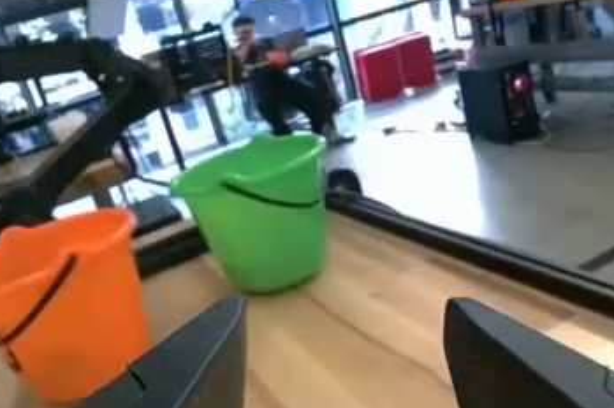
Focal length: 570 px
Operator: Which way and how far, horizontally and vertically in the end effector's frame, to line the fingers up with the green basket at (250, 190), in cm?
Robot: left 6.4 cm / down 9.1 cm
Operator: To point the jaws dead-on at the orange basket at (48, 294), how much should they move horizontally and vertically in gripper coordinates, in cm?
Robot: left 20.6 cm / down 13.7 cm
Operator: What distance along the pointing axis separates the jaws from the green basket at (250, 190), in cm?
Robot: approx. 40.6 cm
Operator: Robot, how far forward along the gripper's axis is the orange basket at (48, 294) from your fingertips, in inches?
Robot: approx. 11.3 in
